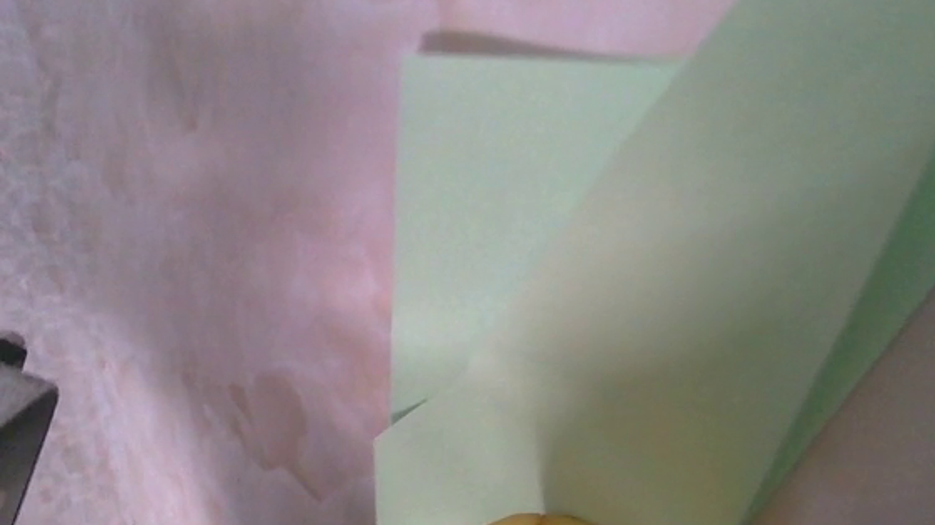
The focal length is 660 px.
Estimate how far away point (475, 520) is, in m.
0.105
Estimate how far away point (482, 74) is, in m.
0.091
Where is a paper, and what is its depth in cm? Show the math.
Position in the image: (629, 398)
Edge pixels: (587, 166), (858, 378)
Apparent size = √((858 - 587)² + (378 - 166)²) = 344 px
Actual size ≈ 3.9 cm
Distance from the camera = focal length · actual size / apparent size = 660 · 3.9 / 344 = 7.5 cm
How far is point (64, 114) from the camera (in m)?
0.241
